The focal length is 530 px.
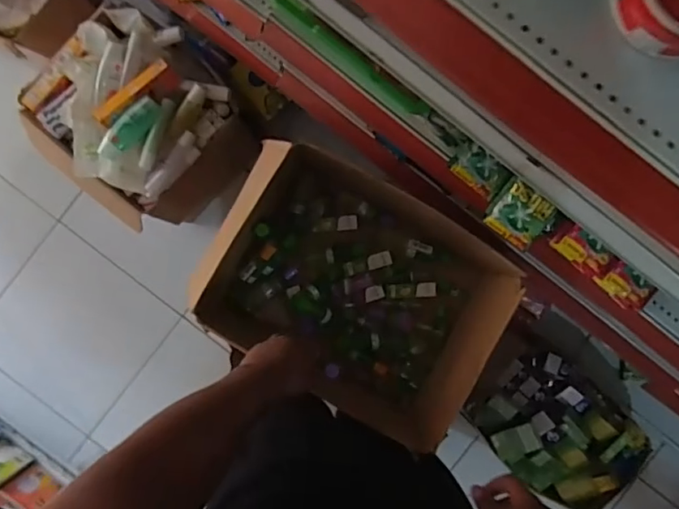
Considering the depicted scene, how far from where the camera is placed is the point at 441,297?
948mm

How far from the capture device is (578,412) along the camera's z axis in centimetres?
112.4

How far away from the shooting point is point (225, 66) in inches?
45.64

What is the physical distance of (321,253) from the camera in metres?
0.956

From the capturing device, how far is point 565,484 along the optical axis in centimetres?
115.4

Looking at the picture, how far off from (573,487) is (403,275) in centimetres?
63.2

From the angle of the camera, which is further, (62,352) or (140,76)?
(62,352)

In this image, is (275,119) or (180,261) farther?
(180,261)

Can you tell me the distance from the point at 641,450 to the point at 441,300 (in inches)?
23.74

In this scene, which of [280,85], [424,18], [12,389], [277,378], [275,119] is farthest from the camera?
[12,389]

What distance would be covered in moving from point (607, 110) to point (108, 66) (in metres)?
0.896

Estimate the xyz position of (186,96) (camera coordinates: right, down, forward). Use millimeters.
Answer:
(-285, -293, 989)

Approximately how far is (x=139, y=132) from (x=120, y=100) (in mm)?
67

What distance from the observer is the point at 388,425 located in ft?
2.794

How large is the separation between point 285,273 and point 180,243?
20.48 inches

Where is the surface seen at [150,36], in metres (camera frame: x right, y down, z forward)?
(-0.348, -0.403, 0.982)

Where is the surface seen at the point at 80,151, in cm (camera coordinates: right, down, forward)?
(-47.6, -19.0, 98.1)

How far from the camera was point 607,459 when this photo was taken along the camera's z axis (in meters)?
1.112

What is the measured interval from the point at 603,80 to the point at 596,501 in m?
1.099

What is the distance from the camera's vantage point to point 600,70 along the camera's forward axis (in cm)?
35.4

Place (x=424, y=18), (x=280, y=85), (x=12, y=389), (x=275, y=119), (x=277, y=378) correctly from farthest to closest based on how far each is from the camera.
(x=12, y=389)
(x=275, y=119)
(x=280, y=85)
(x=277, y=378)
(x=424, y=18)

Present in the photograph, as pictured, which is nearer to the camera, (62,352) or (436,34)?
(436,34)

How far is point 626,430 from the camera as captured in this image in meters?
1.119
